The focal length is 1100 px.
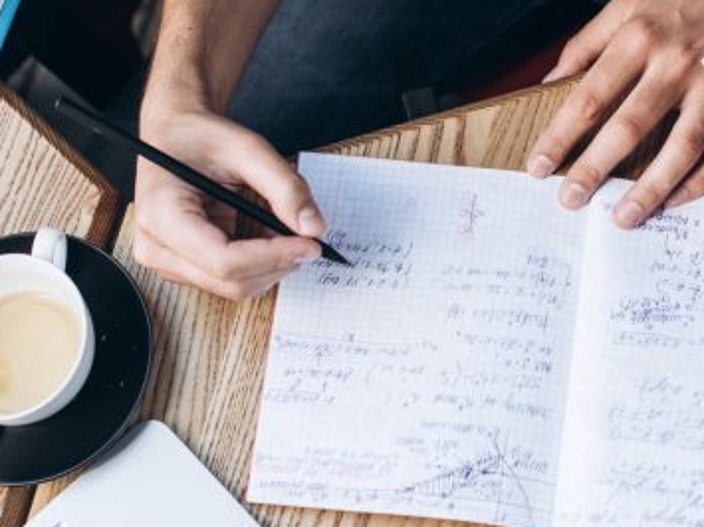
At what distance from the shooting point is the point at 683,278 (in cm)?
81

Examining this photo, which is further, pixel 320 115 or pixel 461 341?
pixel 320 115

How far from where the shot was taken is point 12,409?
2.71 feet

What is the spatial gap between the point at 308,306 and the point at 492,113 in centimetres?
21

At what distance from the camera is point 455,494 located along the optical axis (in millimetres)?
800

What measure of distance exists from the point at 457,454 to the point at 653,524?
0.15m

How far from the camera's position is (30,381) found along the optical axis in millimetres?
832

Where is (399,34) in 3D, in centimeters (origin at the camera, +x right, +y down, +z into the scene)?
(5, -25, 119)

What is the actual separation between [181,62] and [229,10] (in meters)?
0.08

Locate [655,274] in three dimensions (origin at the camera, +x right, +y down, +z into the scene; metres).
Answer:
(0.23, 0.01, 0.81)

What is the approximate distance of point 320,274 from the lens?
33.4 inches

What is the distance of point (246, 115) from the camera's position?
1.20m

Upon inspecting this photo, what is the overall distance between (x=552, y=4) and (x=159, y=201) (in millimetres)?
567

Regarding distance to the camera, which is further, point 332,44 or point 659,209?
point 332,44

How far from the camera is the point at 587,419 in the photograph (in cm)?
80

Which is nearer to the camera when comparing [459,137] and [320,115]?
[459,137]

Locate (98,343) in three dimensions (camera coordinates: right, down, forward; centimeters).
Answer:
(-19, 6, 85)

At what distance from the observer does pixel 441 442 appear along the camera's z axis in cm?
81

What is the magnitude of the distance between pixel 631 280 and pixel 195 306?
0.33m

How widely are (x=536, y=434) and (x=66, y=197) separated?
412mm

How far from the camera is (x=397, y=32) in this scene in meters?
1.19
